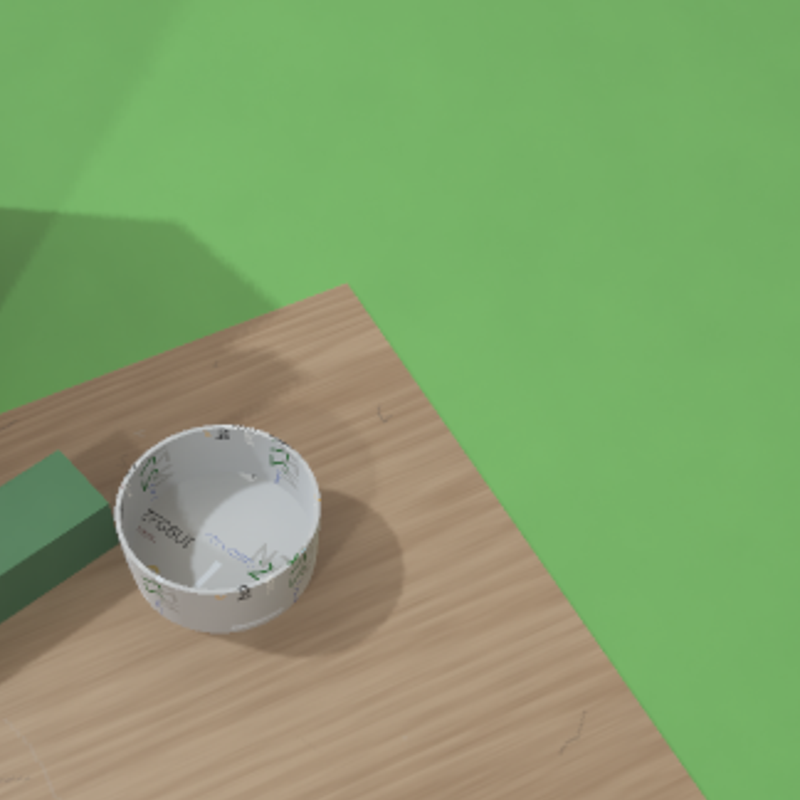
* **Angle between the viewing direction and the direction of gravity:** 39 degrees
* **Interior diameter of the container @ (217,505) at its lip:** 45 mm
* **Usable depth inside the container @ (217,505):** 16 mm
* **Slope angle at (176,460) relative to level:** 87 degrees
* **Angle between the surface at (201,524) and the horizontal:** 0 degrees
